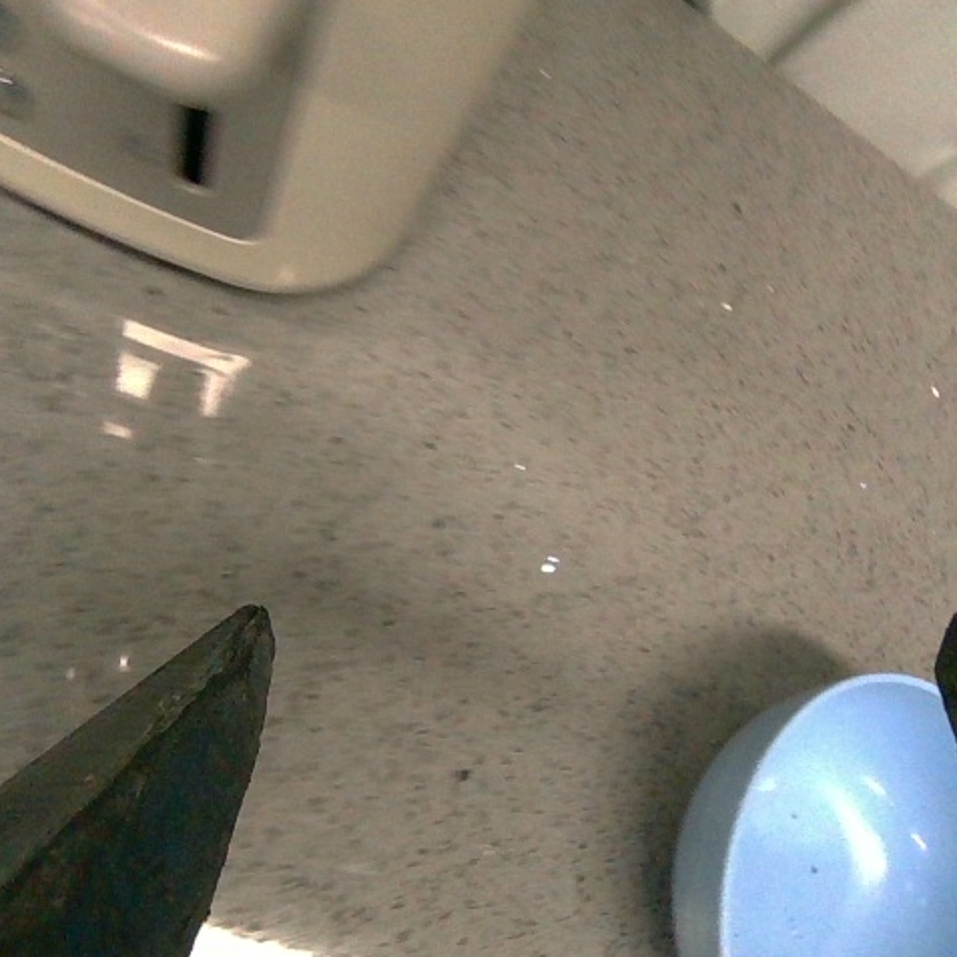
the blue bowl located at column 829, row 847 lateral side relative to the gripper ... right
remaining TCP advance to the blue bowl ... 10.0 centimeters
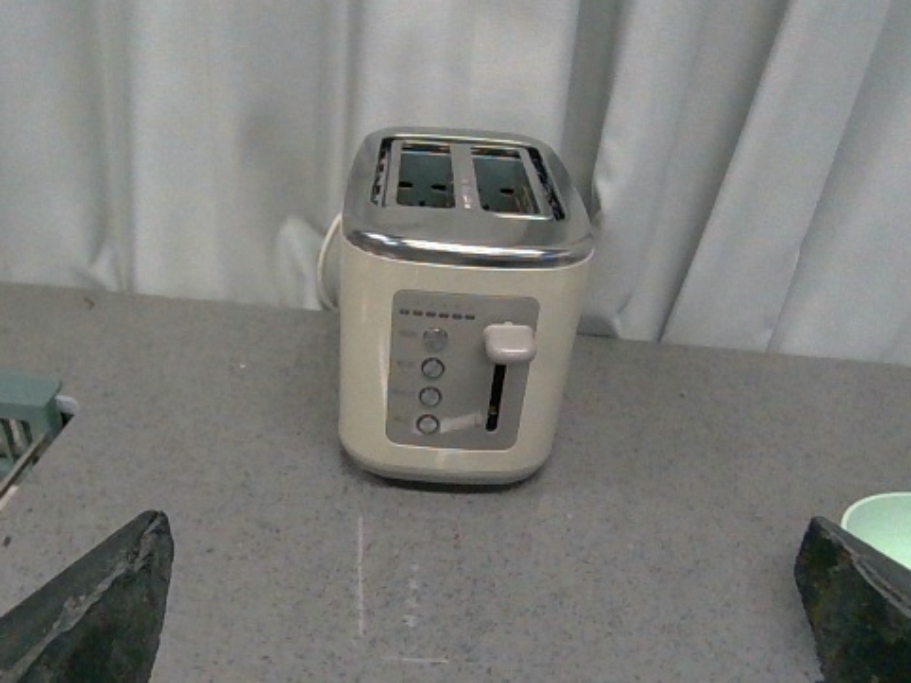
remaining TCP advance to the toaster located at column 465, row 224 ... 34.3 centimeters
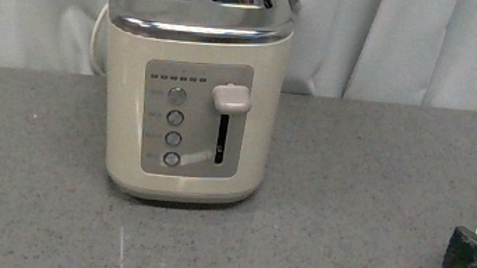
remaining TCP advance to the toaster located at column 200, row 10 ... 34.6 centimeters
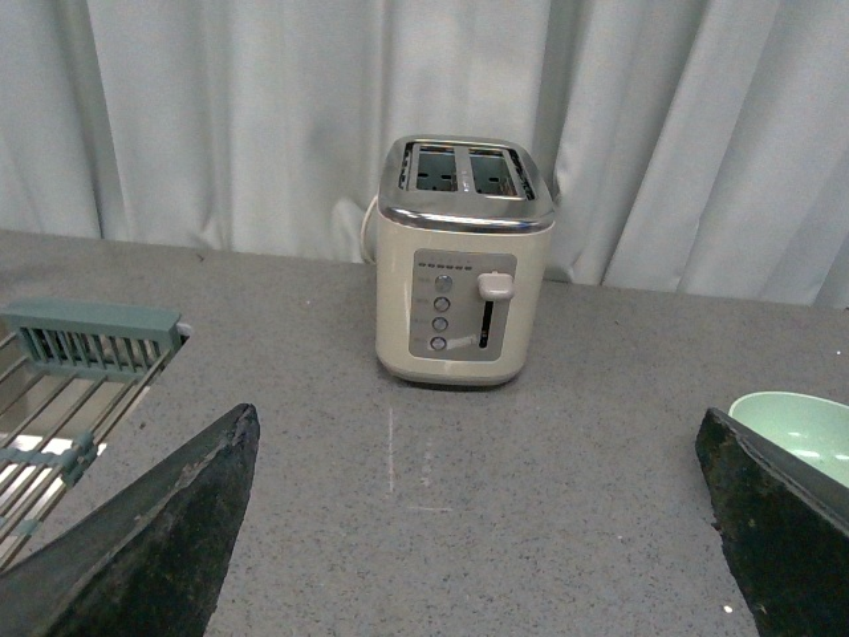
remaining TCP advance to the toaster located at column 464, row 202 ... 34.3 centimeters
